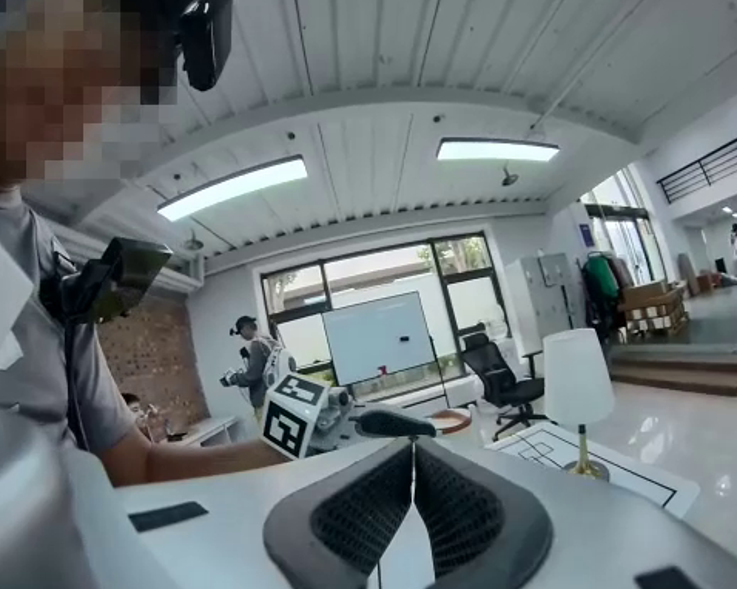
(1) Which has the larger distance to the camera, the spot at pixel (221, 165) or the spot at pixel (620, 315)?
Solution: The spot at pixel (620, 315)
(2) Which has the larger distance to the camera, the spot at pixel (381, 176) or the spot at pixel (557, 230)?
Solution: The spot at pixel (557, 230)
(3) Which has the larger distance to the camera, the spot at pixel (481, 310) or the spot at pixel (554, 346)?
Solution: The spot at pixel (481, 310)
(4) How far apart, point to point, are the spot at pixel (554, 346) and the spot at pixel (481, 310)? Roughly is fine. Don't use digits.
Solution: Three hundred twenty-two centimetres
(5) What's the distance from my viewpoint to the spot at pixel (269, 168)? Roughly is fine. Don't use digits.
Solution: One hundred fifty-two centimetres
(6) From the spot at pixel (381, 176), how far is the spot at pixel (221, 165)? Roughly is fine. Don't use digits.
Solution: One hundred fifty-two centimetres
